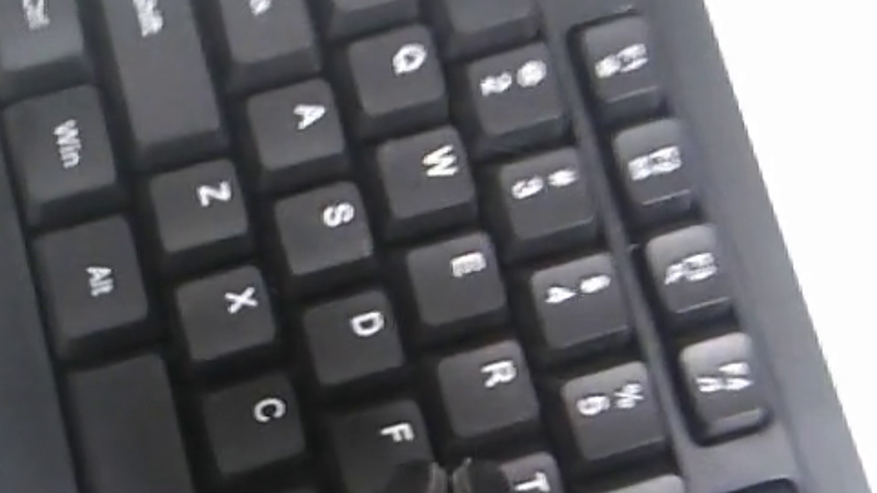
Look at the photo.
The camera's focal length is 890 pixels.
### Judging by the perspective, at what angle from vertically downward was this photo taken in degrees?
13 deg

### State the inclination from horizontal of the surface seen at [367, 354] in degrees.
1 deg

